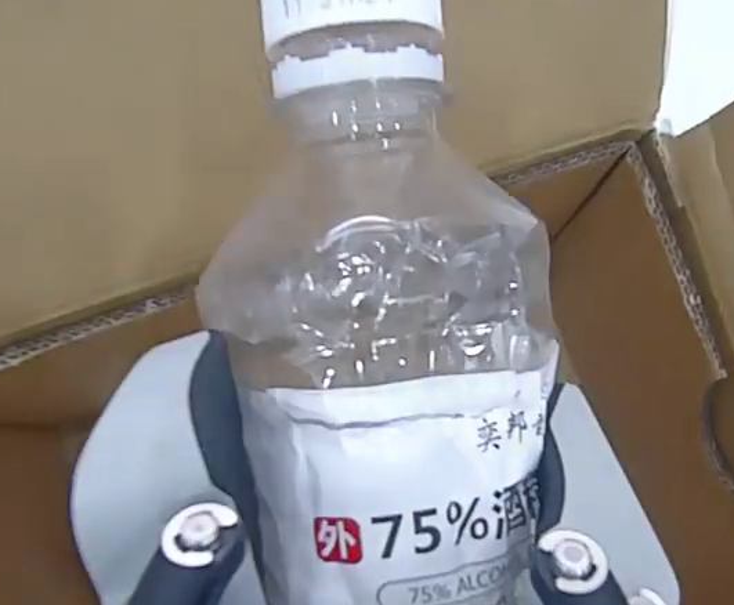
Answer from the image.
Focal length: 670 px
Camera distance of the point at (299, 580), in centimetres? Format: JSON
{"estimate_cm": 10.7}
Compute the depth of the point at (141, 93) in camera coordinates. Give it in centimetres. Format: JSON
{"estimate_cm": 18.6}
Camera-to-point at (232, 557) range, in centimetres? Format: JSON
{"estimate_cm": 8.7}
If you stretched a string from the point at (512, 594) straight to the point at (141, 93), how long would it be, in centimetres? Format: JSON
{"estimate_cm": 15.6}
Compare the point at (15, 152) with the point at (600, 518): which one is closer to the camera? Format: JSON
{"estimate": "point at (600, 518)"}
Depth check: is the point at (568, 11) in front of the point at (512, 594) from the camera's point of view? Format: JSON
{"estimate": false}
